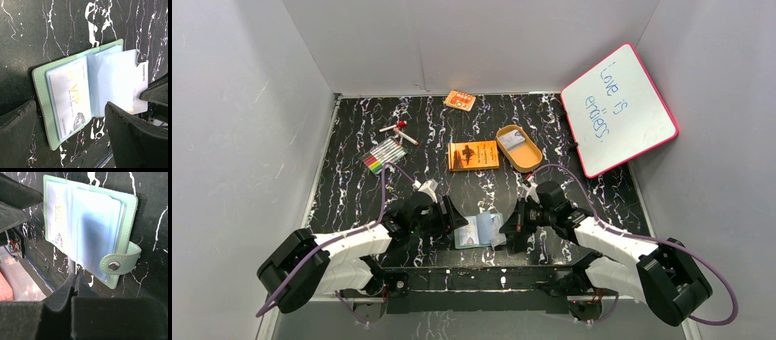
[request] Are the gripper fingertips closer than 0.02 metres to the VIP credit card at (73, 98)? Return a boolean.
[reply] false
